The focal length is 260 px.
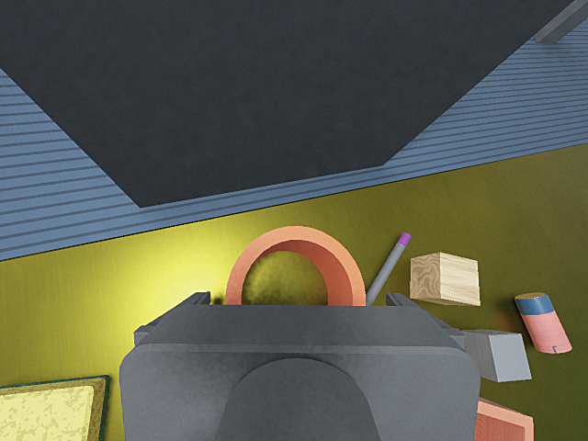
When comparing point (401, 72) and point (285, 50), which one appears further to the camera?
point (401, 72)

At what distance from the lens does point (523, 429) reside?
0.18 m

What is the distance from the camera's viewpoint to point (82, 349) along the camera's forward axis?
0.572ft

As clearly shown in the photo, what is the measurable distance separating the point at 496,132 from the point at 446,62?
1.08 m

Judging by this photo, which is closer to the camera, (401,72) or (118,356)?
(118,356)

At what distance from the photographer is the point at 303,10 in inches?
14.50

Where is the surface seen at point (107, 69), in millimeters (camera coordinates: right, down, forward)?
(-267, -216, 369)

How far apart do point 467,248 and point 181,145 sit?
575mm

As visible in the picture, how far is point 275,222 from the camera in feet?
0.76

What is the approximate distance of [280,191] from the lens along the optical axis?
0.98 metres

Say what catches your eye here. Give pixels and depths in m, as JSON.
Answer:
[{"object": "cube", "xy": [445, 279], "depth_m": 0.212}, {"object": "battery", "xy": [542, 322], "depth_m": 0.243}, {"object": "pen", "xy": [387, 268], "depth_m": 0.235}]

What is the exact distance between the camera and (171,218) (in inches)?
33.78

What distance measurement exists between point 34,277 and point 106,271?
0.04 m

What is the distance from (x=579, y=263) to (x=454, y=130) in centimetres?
119.7

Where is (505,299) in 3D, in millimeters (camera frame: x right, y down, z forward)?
(218, 82, 266)

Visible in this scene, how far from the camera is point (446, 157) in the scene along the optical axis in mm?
1227

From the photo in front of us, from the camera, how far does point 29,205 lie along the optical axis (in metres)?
0.77

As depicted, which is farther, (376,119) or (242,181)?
(242,181)
